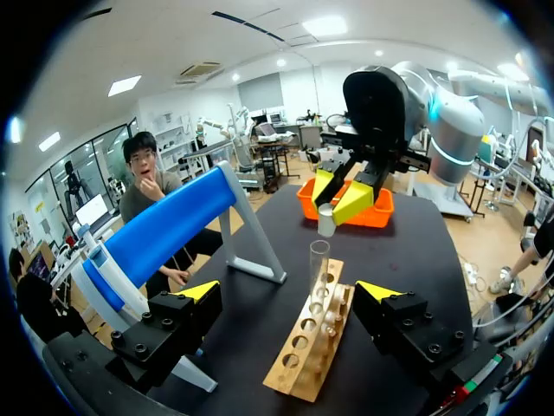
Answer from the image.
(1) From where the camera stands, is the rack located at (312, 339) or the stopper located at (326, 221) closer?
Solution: stopper
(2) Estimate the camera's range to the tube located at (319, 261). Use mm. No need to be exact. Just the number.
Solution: 181
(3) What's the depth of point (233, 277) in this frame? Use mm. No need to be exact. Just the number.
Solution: 425
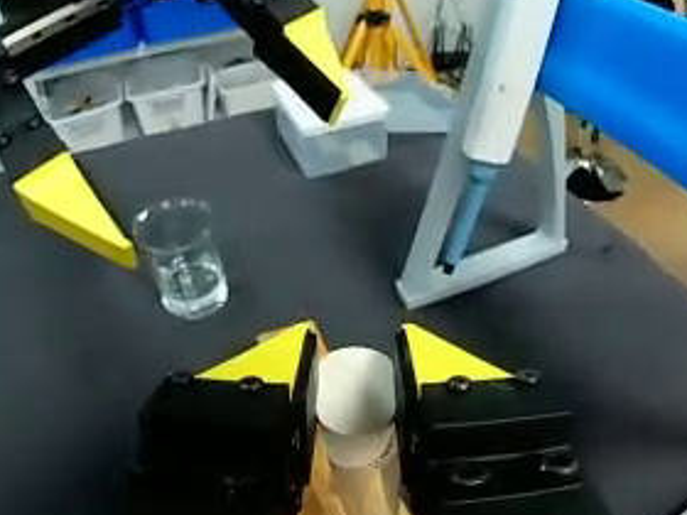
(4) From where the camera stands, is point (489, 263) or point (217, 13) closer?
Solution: point (489, 263)
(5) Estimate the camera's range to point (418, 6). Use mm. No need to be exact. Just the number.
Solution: 2379
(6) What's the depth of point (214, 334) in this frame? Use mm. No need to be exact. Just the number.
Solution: 412
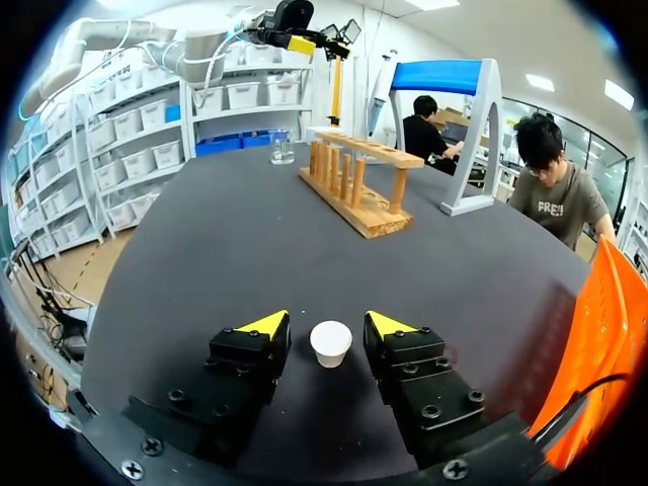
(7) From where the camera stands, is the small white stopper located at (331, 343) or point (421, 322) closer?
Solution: small white stopper located at (331, 343)
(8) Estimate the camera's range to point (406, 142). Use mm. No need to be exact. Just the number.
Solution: 1565
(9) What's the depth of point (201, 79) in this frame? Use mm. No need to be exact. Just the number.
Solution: 322
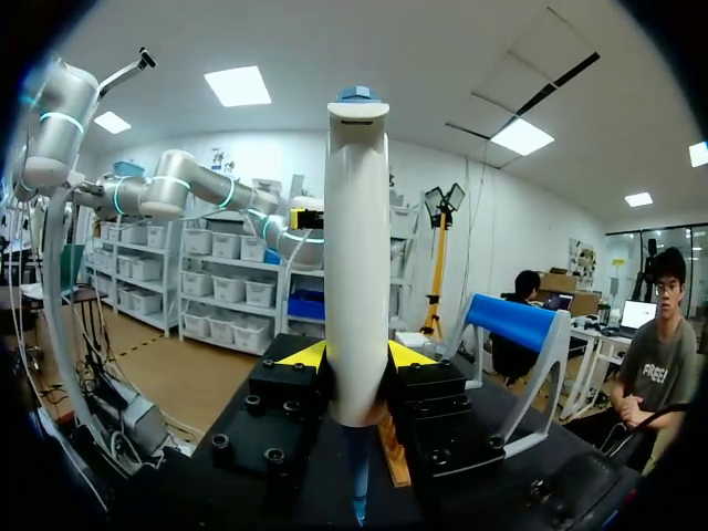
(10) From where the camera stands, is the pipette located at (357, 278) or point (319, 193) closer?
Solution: pipette located at (357, 278)
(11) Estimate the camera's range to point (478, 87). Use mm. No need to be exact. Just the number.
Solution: 1394
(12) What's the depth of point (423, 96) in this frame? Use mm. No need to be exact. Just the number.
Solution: 1722
